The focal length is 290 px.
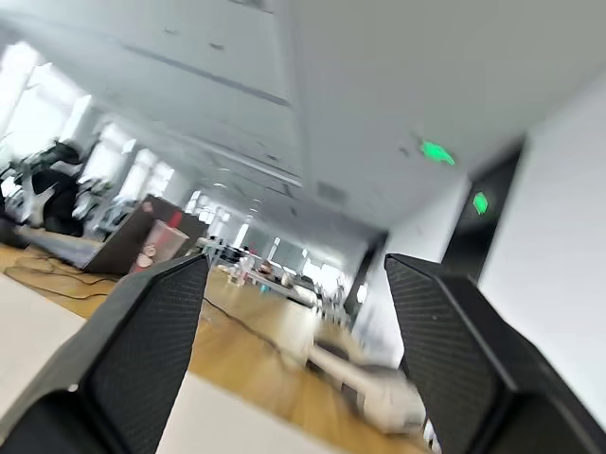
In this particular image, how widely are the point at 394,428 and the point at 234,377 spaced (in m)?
0.292

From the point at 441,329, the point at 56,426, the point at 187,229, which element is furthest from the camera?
the point at 187,229

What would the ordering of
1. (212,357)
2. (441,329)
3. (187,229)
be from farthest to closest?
(187,229) → (212,357) → (441,329)

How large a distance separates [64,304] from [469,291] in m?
0.587

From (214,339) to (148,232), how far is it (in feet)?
1.010

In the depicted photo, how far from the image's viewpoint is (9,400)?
0.774 feet

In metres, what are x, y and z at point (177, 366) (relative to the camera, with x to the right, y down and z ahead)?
(-0.035, 0.034, 0.081)

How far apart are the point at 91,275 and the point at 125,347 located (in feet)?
2.418

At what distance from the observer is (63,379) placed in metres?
0.049

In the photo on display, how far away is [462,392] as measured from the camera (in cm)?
6.2

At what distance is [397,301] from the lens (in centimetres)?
9.3

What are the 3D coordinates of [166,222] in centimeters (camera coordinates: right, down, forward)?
(-33.5, -5.5, 71.6)

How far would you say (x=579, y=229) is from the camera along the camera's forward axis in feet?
3.792

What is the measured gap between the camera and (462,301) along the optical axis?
0.214 ft

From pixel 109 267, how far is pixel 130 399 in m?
0.735

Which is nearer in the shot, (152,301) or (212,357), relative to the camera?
(152,301)

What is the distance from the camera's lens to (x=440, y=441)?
6.9 centimetres

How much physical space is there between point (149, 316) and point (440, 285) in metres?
0.070

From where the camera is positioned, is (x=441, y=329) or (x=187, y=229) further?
(x=187, y=229)

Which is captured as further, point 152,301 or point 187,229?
point 187,229

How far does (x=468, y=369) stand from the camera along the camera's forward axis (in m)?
0.060

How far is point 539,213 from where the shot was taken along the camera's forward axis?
1.418 meters

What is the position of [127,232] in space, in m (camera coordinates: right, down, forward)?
(-0.397, -0.029, 0.659)
